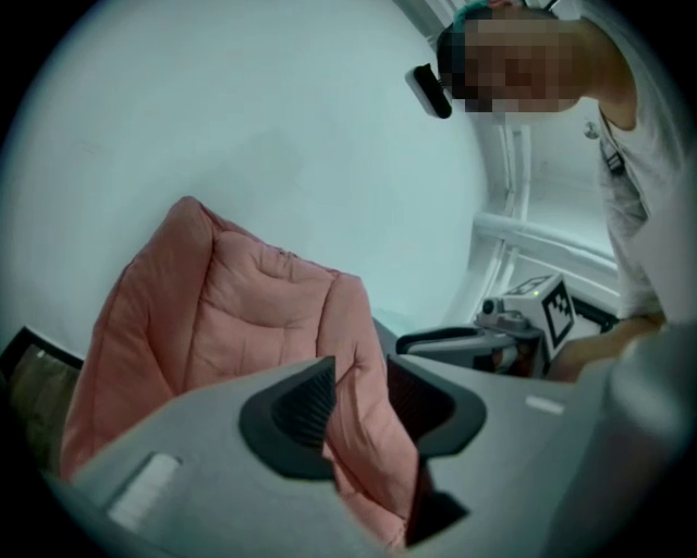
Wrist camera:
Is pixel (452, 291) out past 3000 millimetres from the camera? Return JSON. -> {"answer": false}
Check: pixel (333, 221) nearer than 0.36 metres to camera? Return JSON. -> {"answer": false}
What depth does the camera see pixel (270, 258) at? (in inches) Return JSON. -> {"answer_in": 16.4}
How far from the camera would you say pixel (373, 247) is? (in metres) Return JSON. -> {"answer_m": 0.822}
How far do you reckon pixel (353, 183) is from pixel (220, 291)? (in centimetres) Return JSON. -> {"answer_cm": 61.8}
